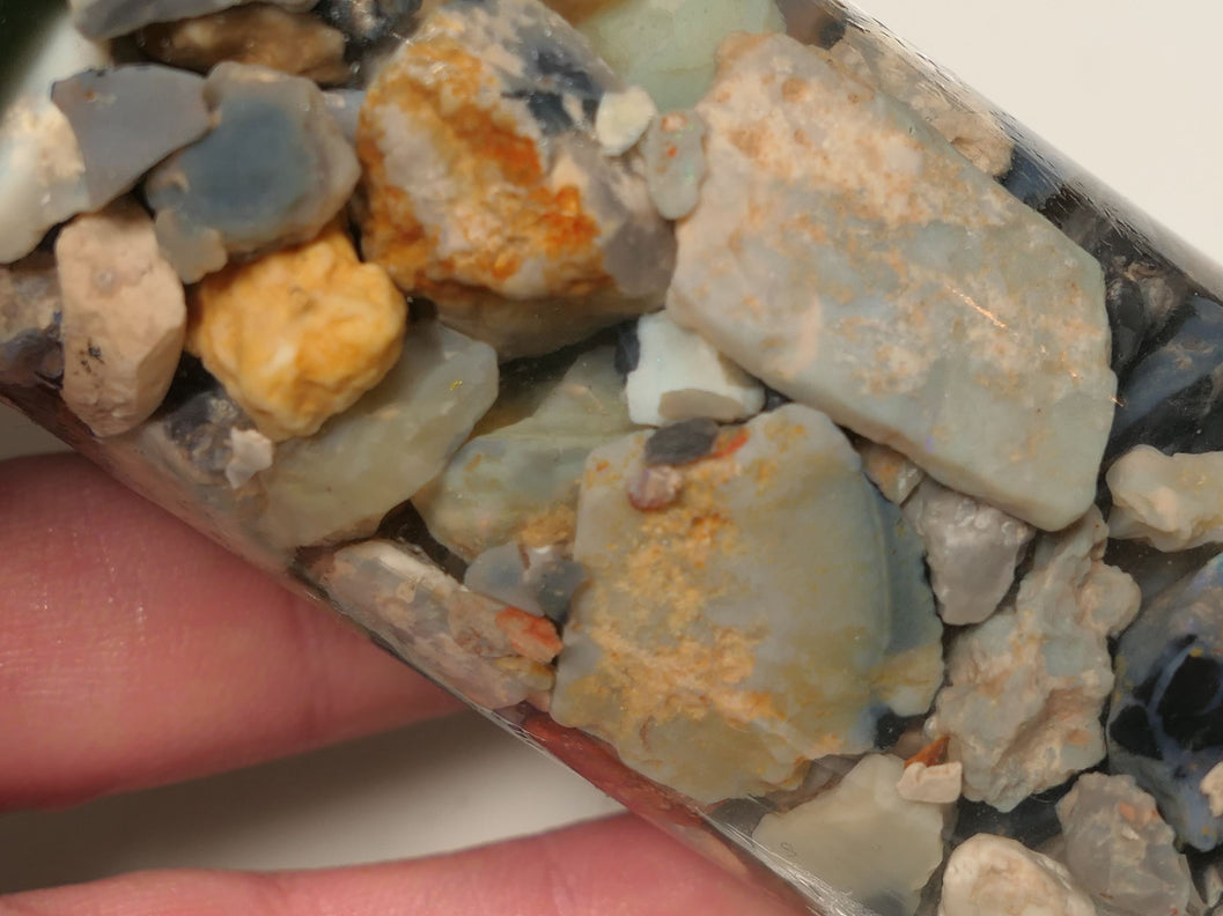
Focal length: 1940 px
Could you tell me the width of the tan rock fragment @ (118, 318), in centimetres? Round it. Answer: Somewhere near 1 centimetre.
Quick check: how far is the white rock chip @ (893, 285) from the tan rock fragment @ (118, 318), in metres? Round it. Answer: The distance is about 0.07 metres.
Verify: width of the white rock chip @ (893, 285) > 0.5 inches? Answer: yes
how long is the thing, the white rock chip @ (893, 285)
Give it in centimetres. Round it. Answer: It measures roughly 5 centimetres.
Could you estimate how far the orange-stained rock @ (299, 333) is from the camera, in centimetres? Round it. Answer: Around 16 centimetres.
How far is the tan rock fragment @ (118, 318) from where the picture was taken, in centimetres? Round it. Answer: It's roughly 16 centimetres from the lens.
